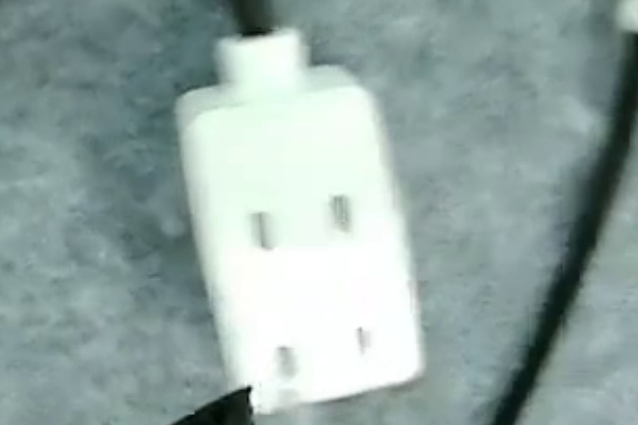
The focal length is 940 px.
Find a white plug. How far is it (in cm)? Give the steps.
Pixel: (287, 166)
Edge pixels: (263, 39), (333, 398)
Span in pixels = √((333 - 263)² + (398 - 39)²) = 366 px
True span ≈ 5.6 cm
Depth = focal length · true span / span in pixels = 940 · 5.6 / 366 = 14.4 cm
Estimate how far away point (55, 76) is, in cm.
14.3
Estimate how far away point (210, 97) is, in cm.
13.8
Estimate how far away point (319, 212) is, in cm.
13.6
